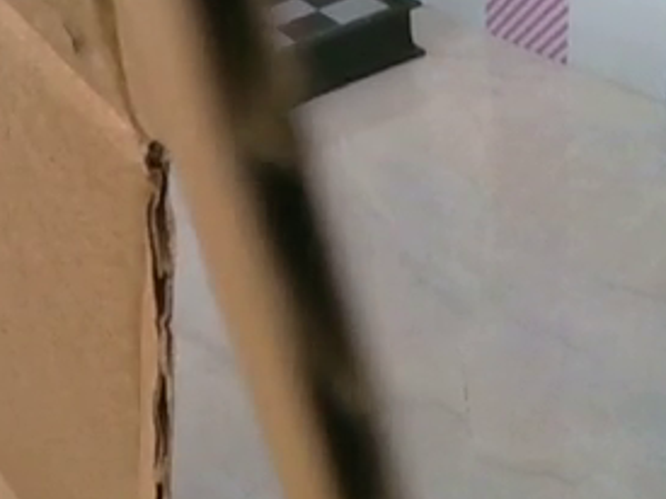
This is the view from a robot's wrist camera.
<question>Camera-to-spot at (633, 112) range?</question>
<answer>Looking through the camera, the spot at (633, 112) is about 656 millimeters away.</answer>
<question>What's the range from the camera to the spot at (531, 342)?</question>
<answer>The estimated depth of the spot at (531, 342) from the camera is 496 millimeters.</answer>
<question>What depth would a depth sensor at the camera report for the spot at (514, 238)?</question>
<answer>The distance between the lens and the spot at (514, 238) is 566 millimeters.</answer>
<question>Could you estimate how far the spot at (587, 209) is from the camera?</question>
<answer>In this image, the depth of the spot at (587, 209) is roughly 578 millimeters.</answer>
